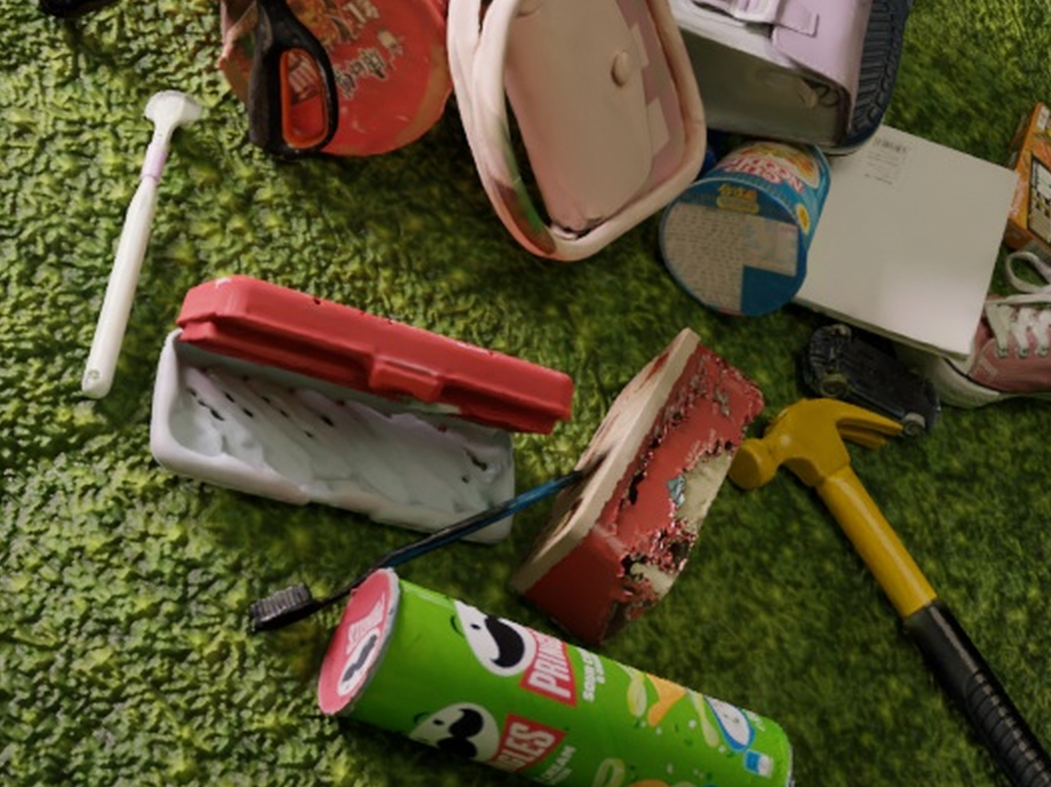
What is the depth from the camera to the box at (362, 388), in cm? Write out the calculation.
Opposite edges: (183, 301), (569, 415)
Real size across the view ≈ 20.4 cm
Size in the image = √((569 − 183)² + (415 − 301)²) = 402 px
Focal length ≈ 1840 px
Distance = focal length × real size / size in the image = 1840 × 20.4 / 402 = 93.4 cm
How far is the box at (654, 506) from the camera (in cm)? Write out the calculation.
Opposite edges: (721, 358), (564, 630)
Real size across the view ≈ 17.2 cm
Size in the image = √((721 − 564)² + (630 − 358)²) = 314 px
Distance = focal length × real size / size in the image = 1840 × 17.2 / 314 = 100.8 cm
